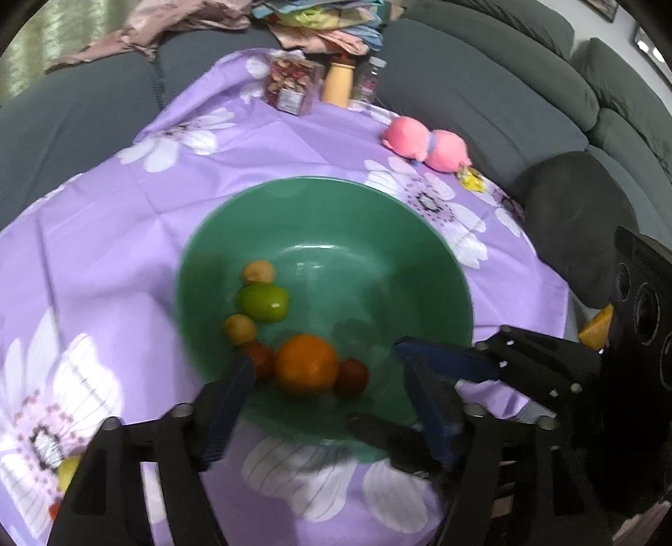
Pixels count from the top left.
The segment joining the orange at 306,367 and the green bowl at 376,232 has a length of 0.142 meters.
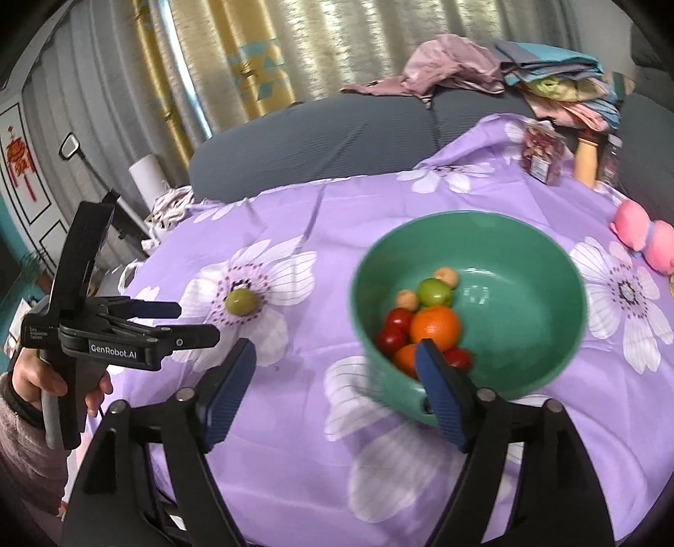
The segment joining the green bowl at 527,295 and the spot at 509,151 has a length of 0.459 meters.
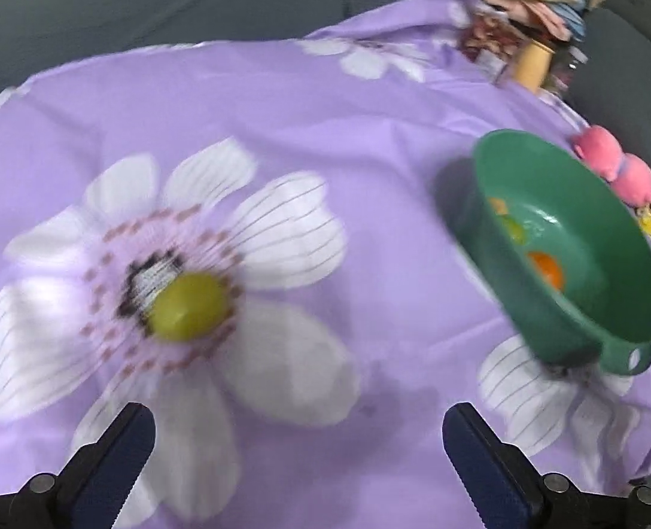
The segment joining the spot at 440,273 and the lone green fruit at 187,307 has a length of 0.153 meters.
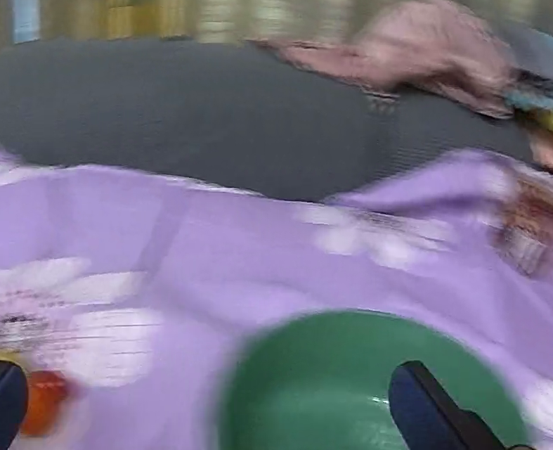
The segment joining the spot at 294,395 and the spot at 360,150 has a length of 0.446 meters.
